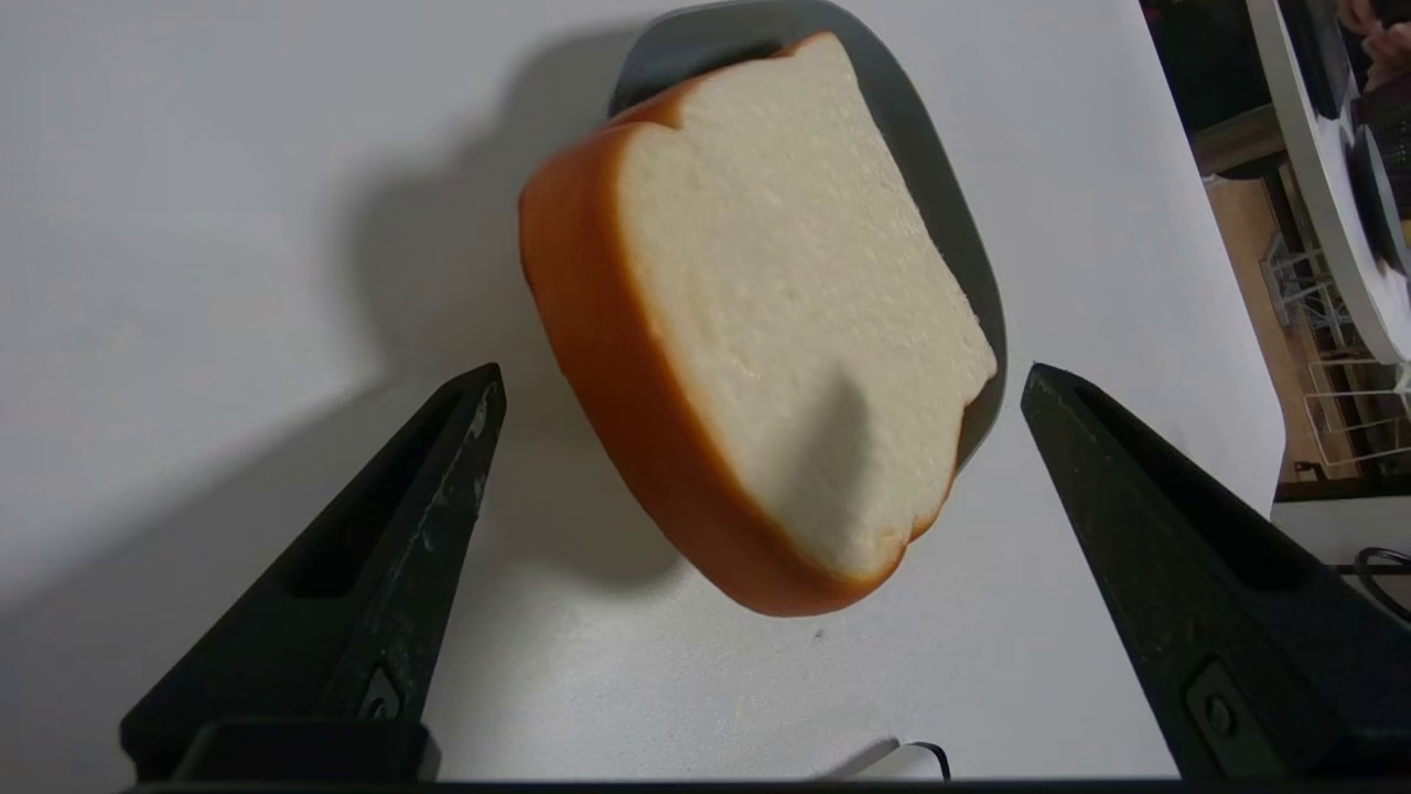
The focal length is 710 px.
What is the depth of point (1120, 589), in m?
0.096
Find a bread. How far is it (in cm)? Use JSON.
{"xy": [776, 356], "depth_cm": 11.9}
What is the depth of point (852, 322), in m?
0.143
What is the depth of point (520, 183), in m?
0.151
